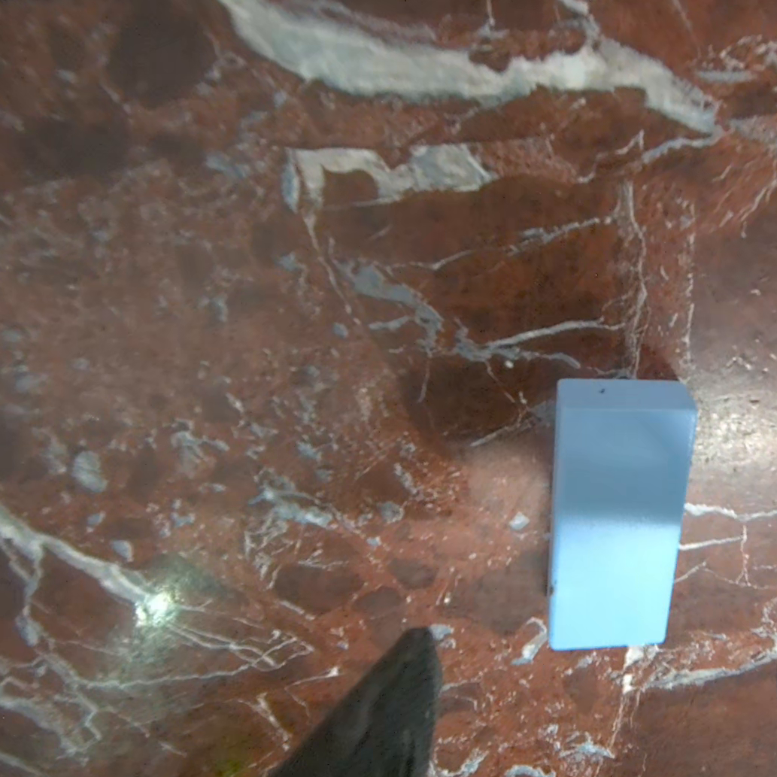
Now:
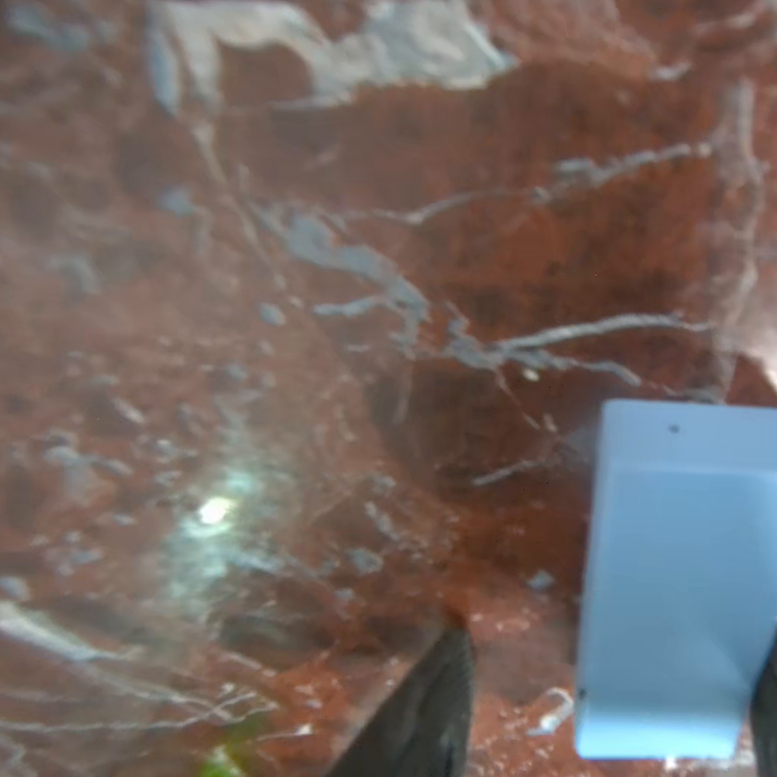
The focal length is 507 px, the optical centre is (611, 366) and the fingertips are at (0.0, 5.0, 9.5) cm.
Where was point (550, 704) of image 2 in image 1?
[530, 633]
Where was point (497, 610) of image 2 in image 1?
[487, 549]
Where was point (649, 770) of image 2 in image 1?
[611, 694]
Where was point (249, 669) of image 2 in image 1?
[294, 614]
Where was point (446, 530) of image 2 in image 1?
[451, 483]
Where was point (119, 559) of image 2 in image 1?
[208, 521]
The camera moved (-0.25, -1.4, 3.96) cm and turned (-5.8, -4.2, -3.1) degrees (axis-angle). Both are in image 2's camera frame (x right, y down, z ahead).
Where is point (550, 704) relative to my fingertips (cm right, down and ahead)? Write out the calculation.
In image 1: (530, 633)
Lens distortion: small
Corrected for the turn = (530, 633) rotated by (5.8, 4.2, 3.1) degrees = (558, 565)
Shift in y = 565 - 704 = -139 px
Pixels from centre = 565 - 366 = 199 px
Depth = (focal length * move down - pixels from centre * move ahead) / shift = (507 * (-1.4) - 199 * 3.96) / (-139) = (-709.8 - 788.04) / (-139) = -1497.84 / (-139) = 10.8 cm
Right of the camera ~ -1.3 cm
Down from the camera ~ 6.7 cm
Offset = (right, down, depth) - fingertips = (-1.3, 6.7, 10.8) - (0.0, 5.0, 9.5) = (-1.3, 1.7, 1.3) cm
If I closed now, would that point be between the fingertips? no
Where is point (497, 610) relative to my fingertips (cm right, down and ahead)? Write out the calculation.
In image 1: (487, 549)
Lens distortion: small
Corrected for the turn = (487, 549) rotated by (5.8, 4.2, 3.1) degrees = (521, 485)
Shift in y = 485 - 610 = -125 px
Pixels from centre = 485 - 366 = 119 px
Depth = (focal length * move down - pixels from centre * move ahead) / shift = (507 * (-1.4) - 119 * 3.96) / (-125) = (-709.8 - 471.24) / (-125) = -1181.04 / (-125) = 9.4 cm
Right of the camera ~ -2.1 cm
Down from the camera ~ 4.3 cm
Offset = (right, down, depth) - fingertips = (-2.1, 4.3, 9.4) - (0.0, 5.0, 9.5) = (-2.1, -0.7, -0.1) cm
If I closed now, would that point be between the fingertips? maybe
